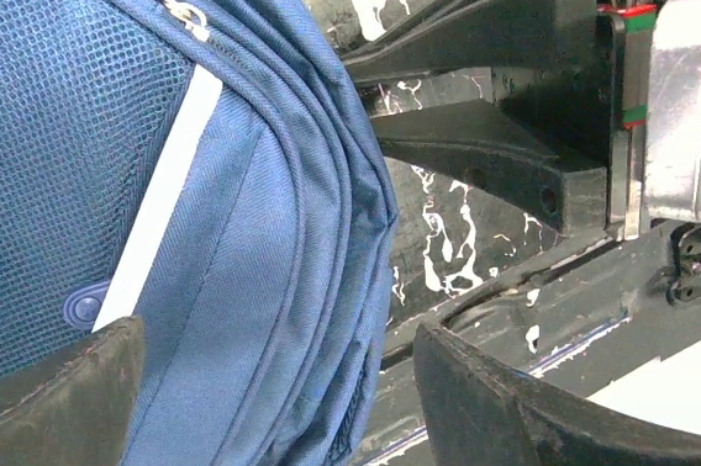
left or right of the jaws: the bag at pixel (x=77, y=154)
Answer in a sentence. Aligning the TCP with the bag at pixel (x=77, y=154) requires a shift to the left.
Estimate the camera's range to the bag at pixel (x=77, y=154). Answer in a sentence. Seen from the camera, the bag at pixel (x=77, y=154) lies at a depth of 150 mm.
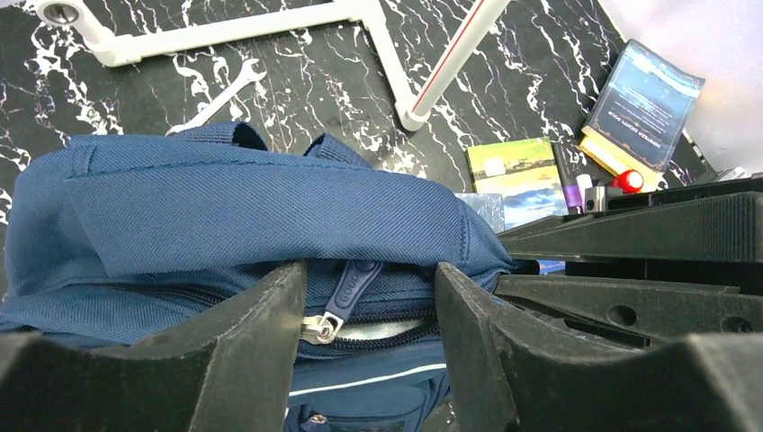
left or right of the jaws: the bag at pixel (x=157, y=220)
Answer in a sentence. Aligning the TCP with the bag at pixel (x=157, y=220) requires a shift to the left.
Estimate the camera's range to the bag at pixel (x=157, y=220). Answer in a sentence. Seen from the camera, the bag at pixel (x=157, y=220) lies at a depth of 131 mm.
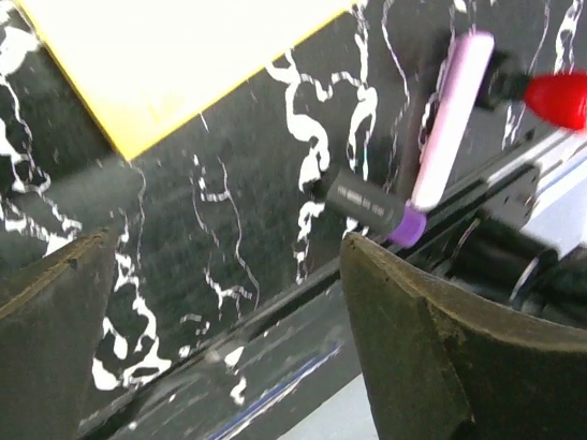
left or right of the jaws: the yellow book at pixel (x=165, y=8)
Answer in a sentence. Aligning the TCP with the yellow book at pixel (x=165, y=8) requires a shift to the left.
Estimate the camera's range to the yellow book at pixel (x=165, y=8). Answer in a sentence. Seen from the camera, the yellow book at pixel (x=165, y=8) lies at a depth of 181 mm.
